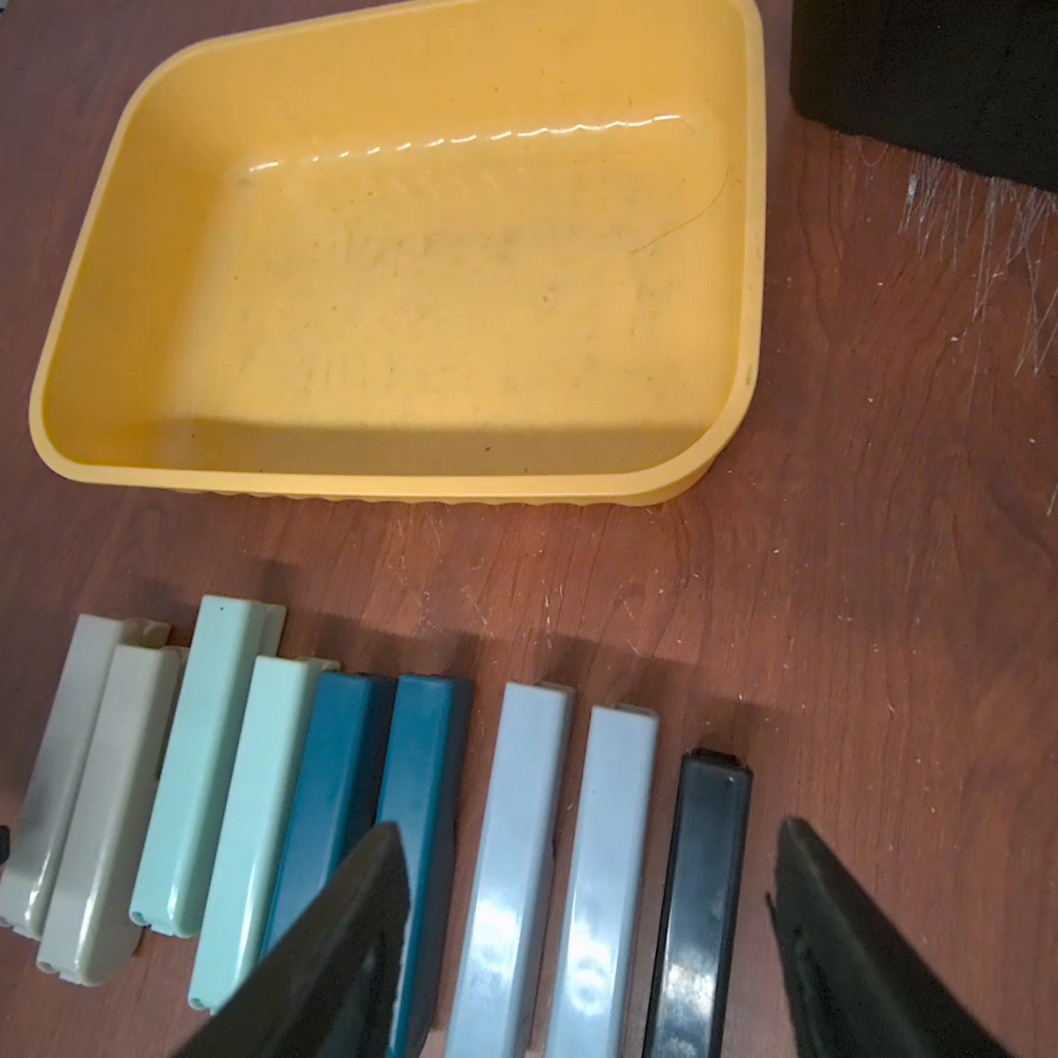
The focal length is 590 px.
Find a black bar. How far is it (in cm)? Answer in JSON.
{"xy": [713, 802], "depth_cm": 21.7}
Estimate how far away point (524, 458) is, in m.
0.305
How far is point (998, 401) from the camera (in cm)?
26.9
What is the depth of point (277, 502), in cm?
32.8
